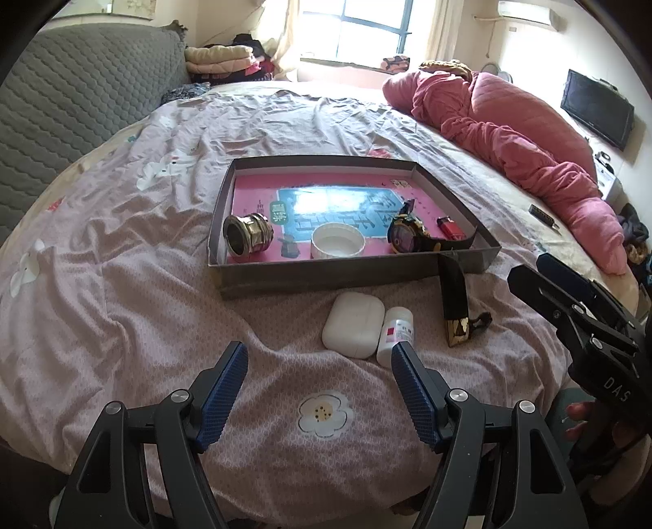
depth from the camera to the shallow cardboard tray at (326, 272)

20.2 cm.

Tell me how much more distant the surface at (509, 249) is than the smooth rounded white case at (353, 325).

11.3 cm.

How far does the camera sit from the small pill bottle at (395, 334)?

17.8 cm.

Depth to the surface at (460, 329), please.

19.7 cm.

